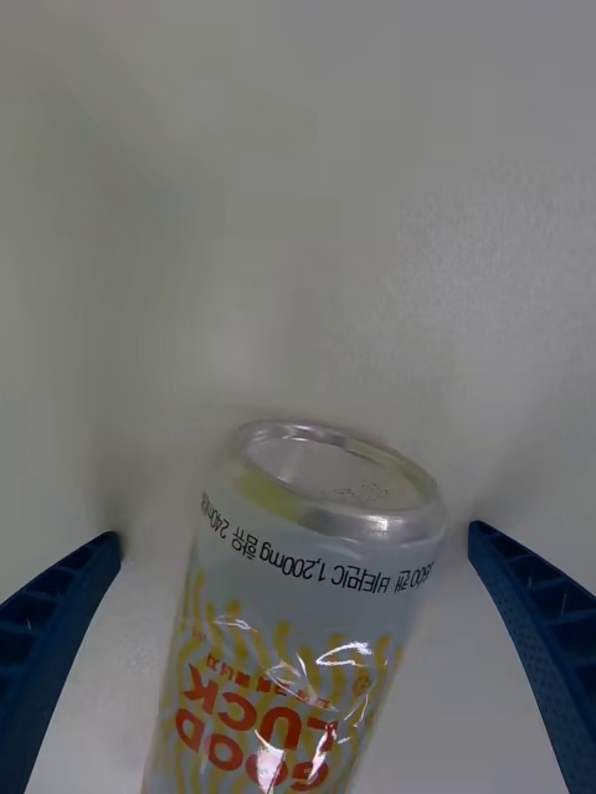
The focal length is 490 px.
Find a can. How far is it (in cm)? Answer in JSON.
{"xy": [304, 579], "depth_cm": 8.6}
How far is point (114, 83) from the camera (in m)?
0.109
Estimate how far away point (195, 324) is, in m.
0.122
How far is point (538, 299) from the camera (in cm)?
12.0
